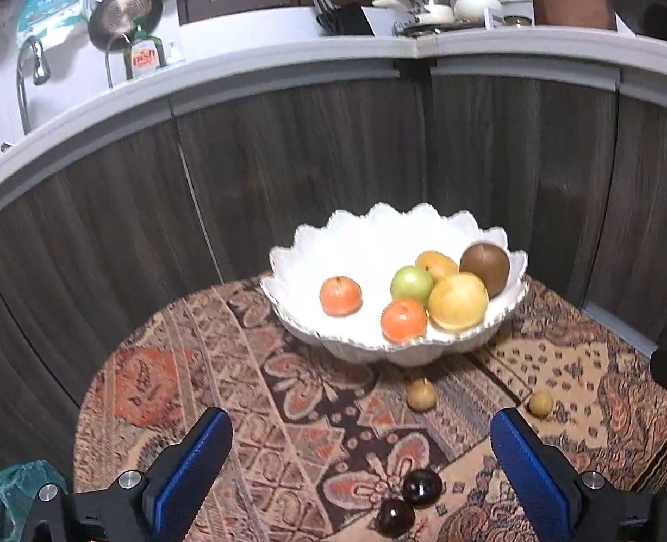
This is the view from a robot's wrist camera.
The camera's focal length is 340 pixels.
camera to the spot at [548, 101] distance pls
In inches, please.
Around 13.6 in.

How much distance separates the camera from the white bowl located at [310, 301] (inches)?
Around 15.0 in.

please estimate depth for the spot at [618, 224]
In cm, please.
Around 31.7 cm.

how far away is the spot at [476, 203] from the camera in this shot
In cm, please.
Around 55.5 cm.

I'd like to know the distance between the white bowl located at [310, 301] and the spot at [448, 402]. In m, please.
Around 0.190 m.

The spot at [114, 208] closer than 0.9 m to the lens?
Yes.

